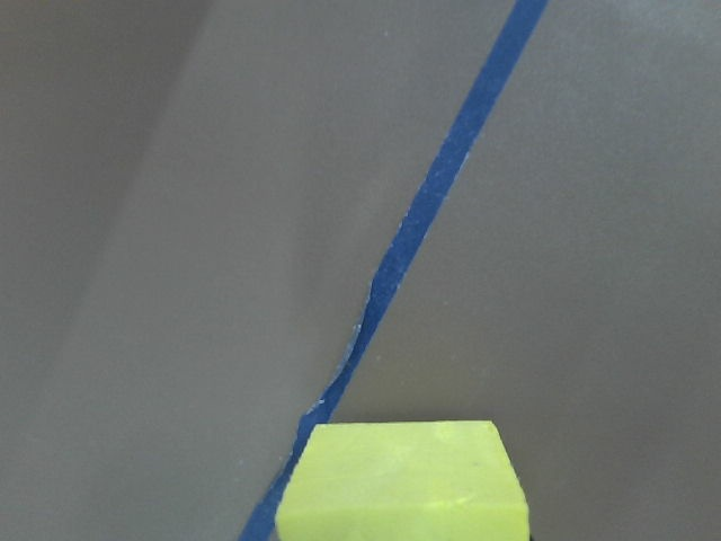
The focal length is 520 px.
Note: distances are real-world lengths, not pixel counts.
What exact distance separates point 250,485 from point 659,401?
0.513 ft

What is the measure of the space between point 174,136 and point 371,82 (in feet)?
0.257

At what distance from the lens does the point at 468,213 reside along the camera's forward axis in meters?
0.191

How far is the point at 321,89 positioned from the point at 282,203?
0.147ft

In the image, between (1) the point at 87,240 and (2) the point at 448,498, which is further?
(1) the point at 87,240

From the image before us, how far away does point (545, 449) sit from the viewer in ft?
0.630

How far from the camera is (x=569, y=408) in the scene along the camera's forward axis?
191 mm

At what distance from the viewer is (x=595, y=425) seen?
190 mm

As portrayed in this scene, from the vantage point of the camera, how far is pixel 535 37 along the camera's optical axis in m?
0.186

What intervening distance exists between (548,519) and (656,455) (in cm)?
4.6

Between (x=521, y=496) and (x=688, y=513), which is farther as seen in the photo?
(x=688, y=513)

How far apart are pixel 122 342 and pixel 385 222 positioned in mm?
114

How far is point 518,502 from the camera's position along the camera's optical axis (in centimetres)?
12.1

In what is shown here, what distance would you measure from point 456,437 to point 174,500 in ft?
0.402

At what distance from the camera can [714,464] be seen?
188 mm

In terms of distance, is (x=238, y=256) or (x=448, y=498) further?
(x=238, y=256)

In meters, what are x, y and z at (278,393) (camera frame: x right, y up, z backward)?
(-0.032, -0.048, -0.201)

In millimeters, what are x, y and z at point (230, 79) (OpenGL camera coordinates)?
(-49, 72, -197)

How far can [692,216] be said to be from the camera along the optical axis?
0.184 metres

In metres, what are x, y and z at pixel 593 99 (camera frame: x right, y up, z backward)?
(0.083, 0.060, -0.185)

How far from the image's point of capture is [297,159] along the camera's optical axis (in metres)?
0.196
